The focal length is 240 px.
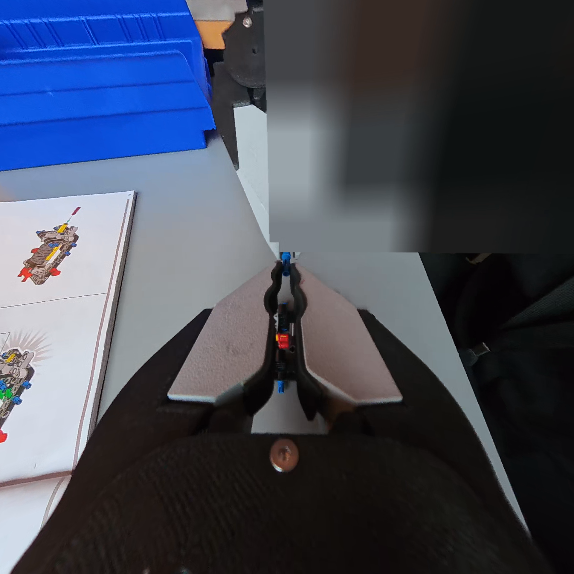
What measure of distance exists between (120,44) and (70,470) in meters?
0.52

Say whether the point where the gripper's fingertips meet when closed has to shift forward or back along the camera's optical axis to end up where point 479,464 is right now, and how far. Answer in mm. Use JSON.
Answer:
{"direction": "back", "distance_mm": 100}

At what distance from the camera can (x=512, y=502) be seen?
0.506 ft

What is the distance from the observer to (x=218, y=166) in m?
0.31

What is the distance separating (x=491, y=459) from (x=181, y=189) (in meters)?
0.37

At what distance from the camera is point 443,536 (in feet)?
0.13

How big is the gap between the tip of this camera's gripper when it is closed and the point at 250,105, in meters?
0.11

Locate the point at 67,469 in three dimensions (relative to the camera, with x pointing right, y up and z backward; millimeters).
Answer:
(-141, -117, -155)

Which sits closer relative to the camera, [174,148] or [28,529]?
[28,529]

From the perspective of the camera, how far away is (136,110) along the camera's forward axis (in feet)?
0.87

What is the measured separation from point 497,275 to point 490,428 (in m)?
0.14

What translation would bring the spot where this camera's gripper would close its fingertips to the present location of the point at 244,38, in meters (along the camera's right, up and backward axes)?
(-0.027, 0.144, -0.002)

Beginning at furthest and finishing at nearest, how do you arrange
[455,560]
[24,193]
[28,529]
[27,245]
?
1. [24,193]
2. [27,245]
3. [28,529]
4. [455,560]

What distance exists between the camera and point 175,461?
1.93 inches

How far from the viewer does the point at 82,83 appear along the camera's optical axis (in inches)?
9.20

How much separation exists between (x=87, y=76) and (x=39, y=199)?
0.14 metres

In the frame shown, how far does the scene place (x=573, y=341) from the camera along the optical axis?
5.93 inches

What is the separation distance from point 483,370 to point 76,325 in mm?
349

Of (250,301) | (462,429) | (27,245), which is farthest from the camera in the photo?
(27,245)

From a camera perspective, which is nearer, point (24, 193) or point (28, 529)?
point (28, 529)

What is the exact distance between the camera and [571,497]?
0.512 feet

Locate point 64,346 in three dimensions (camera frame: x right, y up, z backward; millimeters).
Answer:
(-177, -47, -191)

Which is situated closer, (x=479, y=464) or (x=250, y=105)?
(x=479, y=464)

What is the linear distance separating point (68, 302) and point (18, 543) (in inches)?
6.08

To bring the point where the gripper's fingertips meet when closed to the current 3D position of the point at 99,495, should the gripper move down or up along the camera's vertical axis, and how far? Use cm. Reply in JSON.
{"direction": "down", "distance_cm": 5.6}

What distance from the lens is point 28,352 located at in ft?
0.62

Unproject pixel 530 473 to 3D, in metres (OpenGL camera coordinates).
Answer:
(0.178, -0.137, -0.176)
